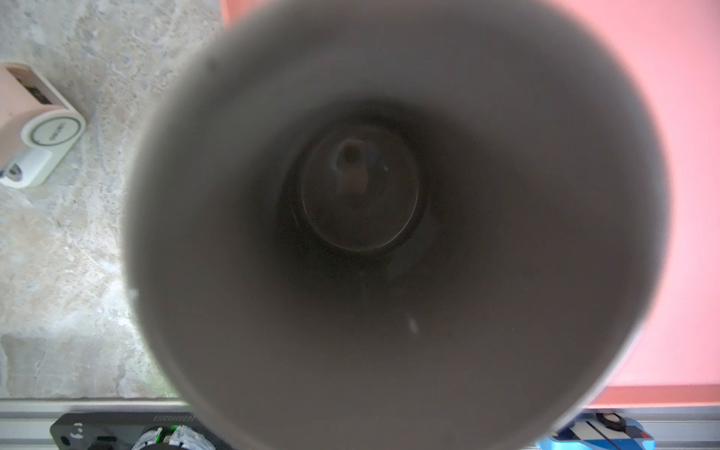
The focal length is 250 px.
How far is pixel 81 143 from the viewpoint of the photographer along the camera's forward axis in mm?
140

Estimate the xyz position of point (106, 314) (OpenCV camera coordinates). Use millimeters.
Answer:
(-172, 52, 177)

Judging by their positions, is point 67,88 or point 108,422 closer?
point 67,88

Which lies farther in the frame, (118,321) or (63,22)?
(118,321)

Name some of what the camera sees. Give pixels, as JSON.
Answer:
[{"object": "dark grey mug", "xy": [358, 233]}]

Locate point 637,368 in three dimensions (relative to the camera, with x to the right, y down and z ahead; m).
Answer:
(0.210, 0.091, 0.184)

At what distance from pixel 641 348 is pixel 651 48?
18.0 cm

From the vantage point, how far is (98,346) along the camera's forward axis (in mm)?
185

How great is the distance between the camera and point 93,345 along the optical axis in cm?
18.5

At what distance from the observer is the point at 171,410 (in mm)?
199

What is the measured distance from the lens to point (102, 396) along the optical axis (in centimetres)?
20.1

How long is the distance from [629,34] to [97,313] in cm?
34.5

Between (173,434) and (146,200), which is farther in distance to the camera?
(173,434)

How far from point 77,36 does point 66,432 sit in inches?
10.56

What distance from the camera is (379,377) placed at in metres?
0.065

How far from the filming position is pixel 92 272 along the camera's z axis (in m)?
0.166

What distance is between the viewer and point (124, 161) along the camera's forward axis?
5.63 inches

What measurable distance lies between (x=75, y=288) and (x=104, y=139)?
0.334 ft
